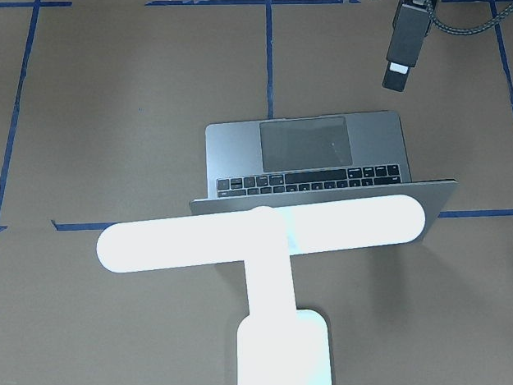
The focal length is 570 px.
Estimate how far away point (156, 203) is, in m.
0.840
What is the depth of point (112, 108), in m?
0.895
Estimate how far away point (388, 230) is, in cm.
48.1
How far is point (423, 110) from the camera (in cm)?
92.3
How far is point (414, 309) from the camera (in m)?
0.791
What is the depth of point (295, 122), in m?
0.896
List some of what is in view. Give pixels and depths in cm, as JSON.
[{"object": "grey laptop", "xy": [255, 164], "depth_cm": 86.0}, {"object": "white desk lamp", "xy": [286, 355], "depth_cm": 43.5}]
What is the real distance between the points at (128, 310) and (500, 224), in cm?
54.9
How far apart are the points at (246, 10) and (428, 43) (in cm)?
32.1
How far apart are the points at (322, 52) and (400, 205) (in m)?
0.527
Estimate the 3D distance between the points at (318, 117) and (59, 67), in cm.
43.1
